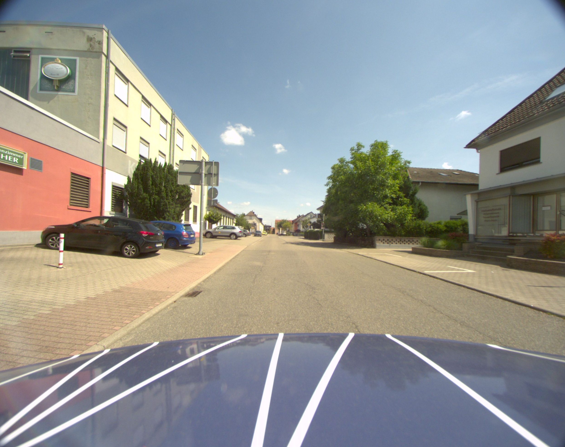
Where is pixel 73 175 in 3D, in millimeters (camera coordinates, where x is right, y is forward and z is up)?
(-9615, 9616, 2188)

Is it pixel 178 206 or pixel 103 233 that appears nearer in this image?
pixel 103 233

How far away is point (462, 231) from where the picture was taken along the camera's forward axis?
17.8m

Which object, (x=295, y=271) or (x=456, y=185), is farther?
(x=456, y=185)

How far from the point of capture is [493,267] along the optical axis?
331 inches

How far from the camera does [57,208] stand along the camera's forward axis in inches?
350

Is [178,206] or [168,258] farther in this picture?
[178,206]

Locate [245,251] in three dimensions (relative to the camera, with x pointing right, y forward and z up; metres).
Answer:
(-2.47, 13.69, -1.85)

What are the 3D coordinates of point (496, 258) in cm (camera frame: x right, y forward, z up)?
(962, 934, -159)

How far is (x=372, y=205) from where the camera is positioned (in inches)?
688

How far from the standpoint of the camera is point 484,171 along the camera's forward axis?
13887 millimetres

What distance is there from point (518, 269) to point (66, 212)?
720 inches

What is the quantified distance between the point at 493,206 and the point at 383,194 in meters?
6.95

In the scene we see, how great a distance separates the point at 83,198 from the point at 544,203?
23327 mm

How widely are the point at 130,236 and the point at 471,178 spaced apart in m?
30.6

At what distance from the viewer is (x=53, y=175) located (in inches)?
344

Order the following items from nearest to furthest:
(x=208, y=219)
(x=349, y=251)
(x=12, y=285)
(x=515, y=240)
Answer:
(x=12, y=285) → (x=515, y=240) → (x=349, y=251) → (x=208, y=219)

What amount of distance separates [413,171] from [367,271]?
69.3 feet

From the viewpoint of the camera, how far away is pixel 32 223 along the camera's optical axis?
313 inches

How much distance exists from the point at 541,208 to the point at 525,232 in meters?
1.34

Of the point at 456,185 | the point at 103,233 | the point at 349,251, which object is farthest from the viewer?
the point at 456,185

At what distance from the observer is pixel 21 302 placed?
12.7ft

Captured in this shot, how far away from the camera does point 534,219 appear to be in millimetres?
11132
